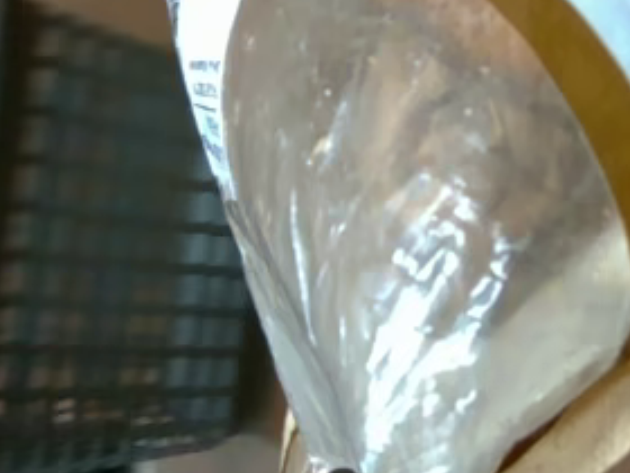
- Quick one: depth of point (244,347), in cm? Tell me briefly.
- Looking through the camera, point (244,347) is about 70.1 centimetres away.
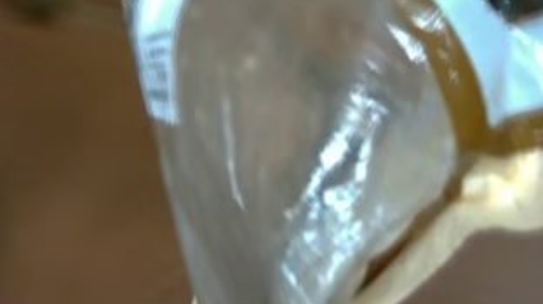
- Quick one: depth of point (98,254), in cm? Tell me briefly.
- Looking through the camera, point (98,254) is about 60.9 centimetres away.
